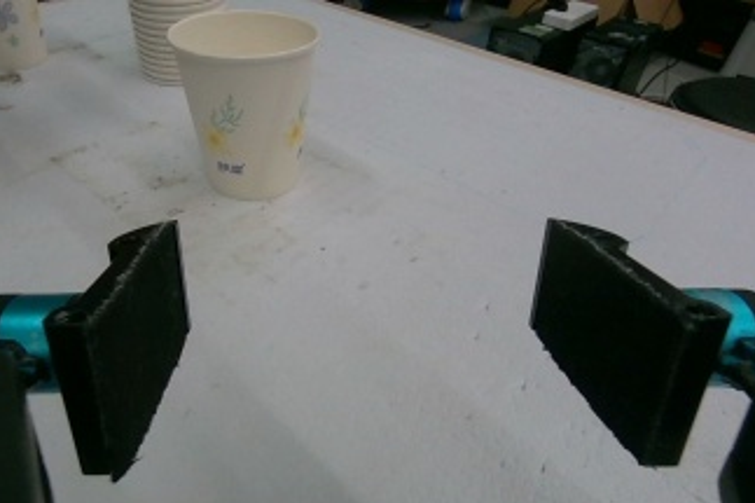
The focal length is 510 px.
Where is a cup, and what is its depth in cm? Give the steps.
Pixel: (255, 38)
Edge pixels: (190, 106), (307, 106)
Span in pixels = 307 - 190 = 117 px
Physical span ≈ 5.7 cm
Depth = focal length * physical span / span in pixels = 510 * 5.7 / 117 = 24.8 cm
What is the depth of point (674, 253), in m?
0.258
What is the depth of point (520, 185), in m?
0.300
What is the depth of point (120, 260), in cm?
9.2
